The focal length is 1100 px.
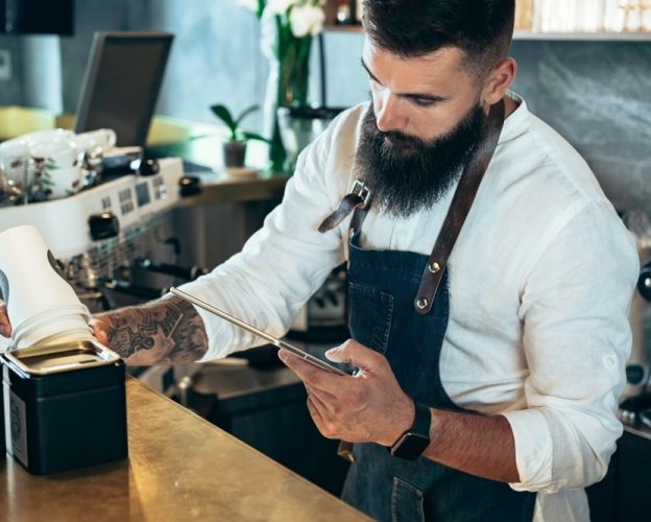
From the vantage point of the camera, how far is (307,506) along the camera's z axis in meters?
1.22

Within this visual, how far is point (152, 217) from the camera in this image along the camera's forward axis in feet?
8.32

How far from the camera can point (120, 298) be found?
2.91 meters

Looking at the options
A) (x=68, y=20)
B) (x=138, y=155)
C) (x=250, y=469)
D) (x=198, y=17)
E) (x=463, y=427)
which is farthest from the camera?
(x=198, y=17)

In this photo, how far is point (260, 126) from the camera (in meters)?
4.53

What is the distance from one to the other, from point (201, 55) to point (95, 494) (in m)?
3.85

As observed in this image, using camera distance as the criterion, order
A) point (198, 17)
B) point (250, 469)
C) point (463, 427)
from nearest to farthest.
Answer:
point (250, 469) < point (463, 427) < point (198, 17)

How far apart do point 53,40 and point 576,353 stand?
4126 millimetres

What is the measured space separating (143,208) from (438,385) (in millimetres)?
957

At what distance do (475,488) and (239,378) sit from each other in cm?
131

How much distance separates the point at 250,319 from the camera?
6.21 ft

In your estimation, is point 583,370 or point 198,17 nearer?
point 583,370

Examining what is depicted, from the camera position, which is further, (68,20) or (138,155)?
(68,20)

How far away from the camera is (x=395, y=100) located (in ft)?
5.33

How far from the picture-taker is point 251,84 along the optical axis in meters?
4.57

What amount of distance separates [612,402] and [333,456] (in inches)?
62.7

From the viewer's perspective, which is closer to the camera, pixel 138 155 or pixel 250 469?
pixel 250 469

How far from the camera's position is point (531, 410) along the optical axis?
62.5 inches

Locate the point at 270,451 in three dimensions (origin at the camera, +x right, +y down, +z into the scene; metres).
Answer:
(-0.15, 0.52, 3.02)

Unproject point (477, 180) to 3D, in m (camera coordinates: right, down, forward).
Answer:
(0.24, -0.13, 1.73)

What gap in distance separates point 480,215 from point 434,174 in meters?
0.10

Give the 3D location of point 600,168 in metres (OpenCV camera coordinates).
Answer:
(0.72, -0.24, 2.89)

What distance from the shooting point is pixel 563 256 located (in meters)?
1.60
